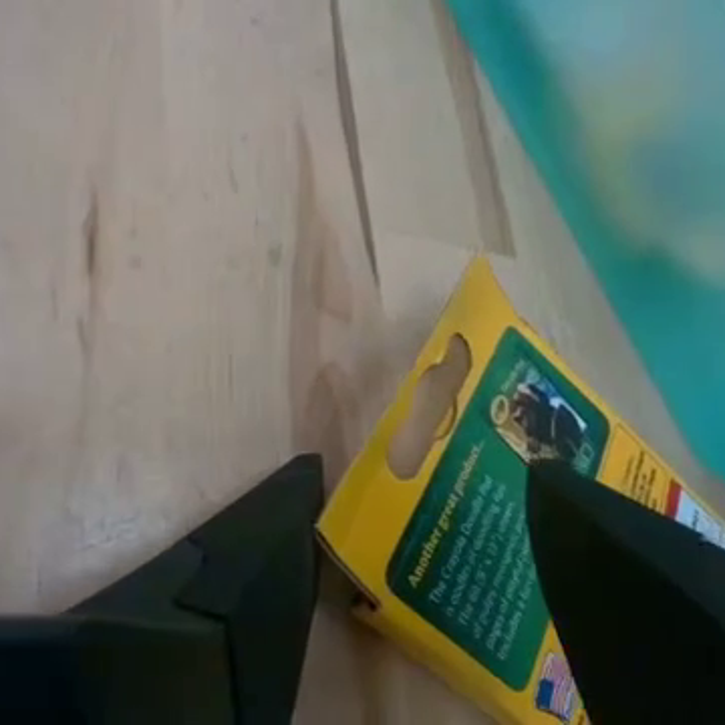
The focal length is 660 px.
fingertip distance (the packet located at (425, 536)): 0.013 m.
